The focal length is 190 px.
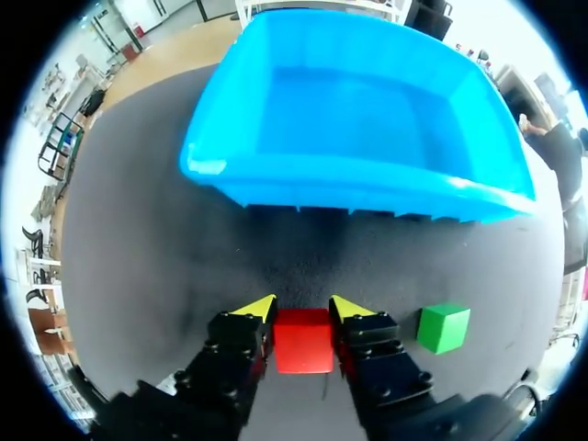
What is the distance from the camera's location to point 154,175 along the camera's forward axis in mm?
138

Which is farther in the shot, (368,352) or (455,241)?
(455,241)

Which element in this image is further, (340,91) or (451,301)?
(340,91)

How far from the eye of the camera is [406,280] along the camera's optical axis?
0.120m

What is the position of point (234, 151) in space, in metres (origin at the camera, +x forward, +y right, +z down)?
(0.098, -0.038, -0.041)

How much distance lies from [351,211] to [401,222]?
0.038 meters

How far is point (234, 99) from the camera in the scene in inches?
3.36

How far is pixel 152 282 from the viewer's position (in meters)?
0.122

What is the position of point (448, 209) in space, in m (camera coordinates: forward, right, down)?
(0.099, 0.094, -0.010)

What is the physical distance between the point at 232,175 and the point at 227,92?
5.3 cm

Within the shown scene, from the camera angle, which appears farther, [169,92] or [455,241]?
[169,92]

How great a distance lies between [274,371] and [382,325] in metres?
0.094

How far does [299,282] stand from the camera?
122 millimetres

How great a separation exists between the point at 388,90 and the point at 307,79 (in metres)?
0.079

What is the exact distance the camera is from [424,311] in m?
0.112

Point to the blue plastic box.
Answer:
(350,188)

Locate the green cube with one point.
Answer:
(442, 329)

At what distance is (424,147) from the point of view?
13.2 centimetres

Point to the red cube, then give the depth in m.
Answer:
[303, 342], 0.084 m

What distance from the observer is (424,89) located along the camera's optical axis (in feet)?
0.468
